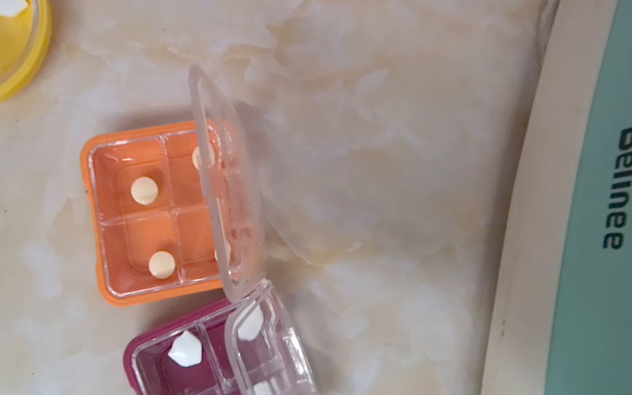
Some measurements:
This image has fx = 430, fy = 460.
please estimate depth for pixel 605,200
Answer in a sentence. Judging by eye, pixel 605,200 is 7.0 inches from the camera.
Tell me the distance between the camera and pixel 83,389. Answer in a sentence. From the viewpoint of this photo, pixel 83,389 is 6.9 inches away.
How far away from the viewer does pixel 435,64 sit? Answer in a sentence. Pixel 435,64 sits 9.1 inches from the camera.
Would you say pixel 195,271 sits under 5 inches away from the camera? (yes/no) no
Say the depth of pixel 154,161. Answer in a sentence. The depth at pixel 154,161 is 7.3 inches.
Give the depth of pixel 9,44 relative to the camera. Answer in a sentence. The estimated depth of pixel 9,44 from the camera is 7.0 inches.
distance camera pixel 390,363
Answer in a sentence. The z-distance from the camera to pixel 390,363 is 8.2 inches.
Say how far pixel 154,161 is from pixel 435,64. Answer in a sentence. As the crow flies, pixel 154,161 to pixel 435,64 is 5.8 inches.
